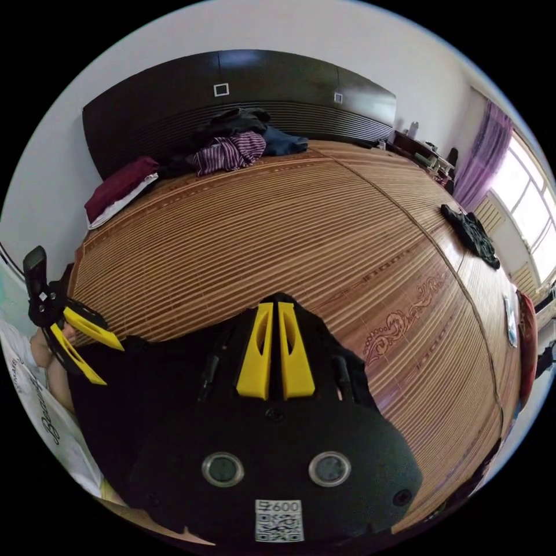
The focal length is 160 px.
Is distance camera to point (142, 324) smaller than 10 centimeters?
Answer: no
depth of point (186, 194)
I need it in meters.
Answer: roughly 0.393 meters
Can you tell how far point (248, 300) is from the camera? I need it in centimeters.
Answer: roughly 26.4 centimeters
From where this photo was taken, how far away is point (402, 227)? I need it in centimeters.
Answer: roughly 36.8 centimeters
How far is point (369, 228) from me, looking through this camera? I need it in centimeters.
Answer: roughly 35.5 centimeters
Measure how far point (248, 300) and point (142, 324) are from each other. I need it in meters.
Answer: roughly 0.203 meters
